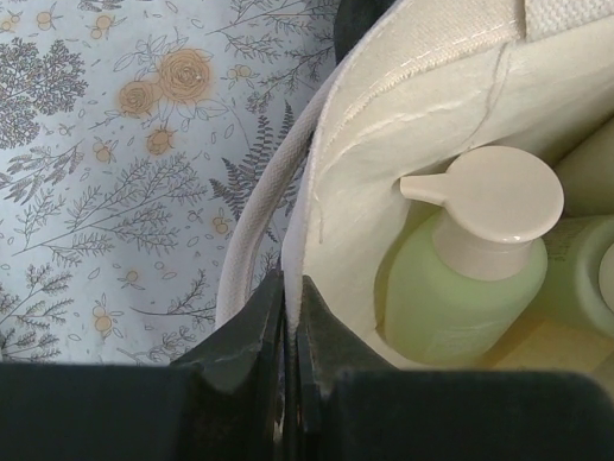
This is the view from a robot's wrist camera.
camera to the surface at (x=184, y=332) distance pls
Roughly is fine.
14 in

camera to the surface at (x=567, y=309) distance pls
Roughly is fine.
10 in

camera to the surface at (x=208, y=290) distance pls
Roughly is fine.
14 in

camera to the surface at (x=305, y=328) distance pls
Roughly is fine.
4 in

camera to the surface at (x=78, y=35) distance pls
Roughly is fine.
14 in

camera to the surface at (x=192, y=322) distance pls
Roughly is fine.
14 in

